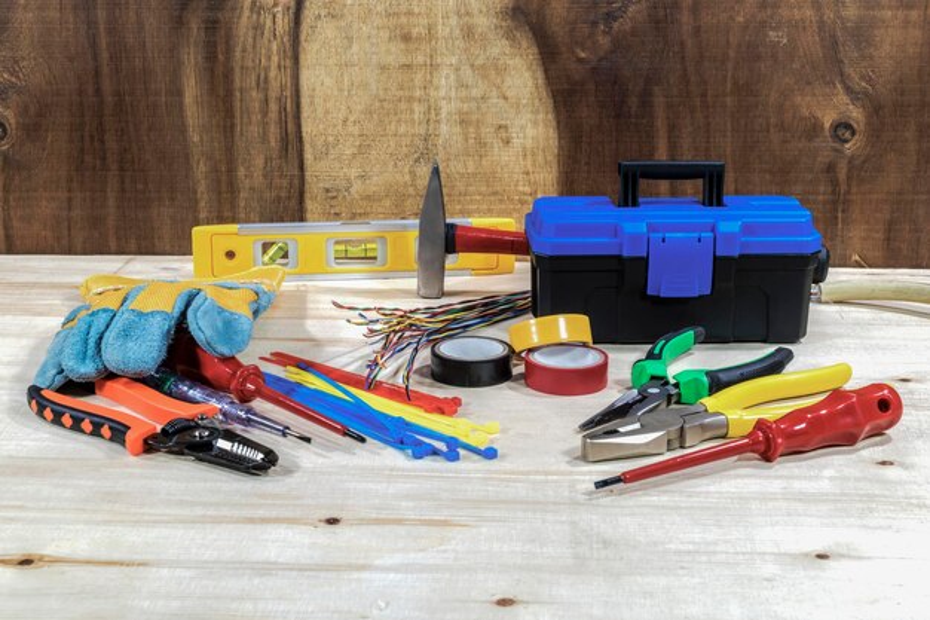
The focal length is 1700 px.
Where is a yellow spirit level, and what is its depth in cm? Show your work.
Location: (335, 250)
Edges: (195, 250), (513, 259)
Size in pixels = sqrt((513 - 195)^2 + (259 - 250)^2) = 318 px
Actual size ≈ 25.5 cm
Distance from the camera = focal length * actual size / size in pixels = 1700 * 25.5 / 318 = 136.3 cm
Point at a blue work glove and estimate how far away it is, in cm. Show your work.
Location: (153, 323)
Edges: (46, 356), (278, 287)
Size in pixels = sqrt((278 - 46)^2 + (356 - 287)^2) = 242 px
Actual size ≈ 15.9 cm
Distance from the camera = focal length * actual size / size in pixels = 1700 * 15.9 / 242 = 111.7 cm
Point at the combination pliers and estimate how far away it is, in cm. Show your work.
Location: (712, 415)
Edges: (581, 454), (852, 373)
Size in pixels = sqrt((852 - 581)^2 + (454 - 373)^2) = 283 px
Actual size ≈ 16.8 cm
Distance from the camera = focal length * actual size / size in pixels = 1700 * 16.8 / 283 = 100.9 cm
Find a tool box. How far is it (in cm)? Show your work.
Location: (678, 260)
Edges: (532, 252), (826, 269)
Size in pixels = sqrt((826 - 532)^2 + (269 - 252)^2) = 294 px
Actual size ≈ 20.7 cm
Distance from the camera = focal length * actual size / size in pixels = 1700 * 20.7 / 294 = 119.7 cm
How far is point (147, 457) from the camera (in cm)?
101.2
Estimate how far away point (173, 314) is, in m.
1.117
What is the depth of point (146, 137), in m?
1.427
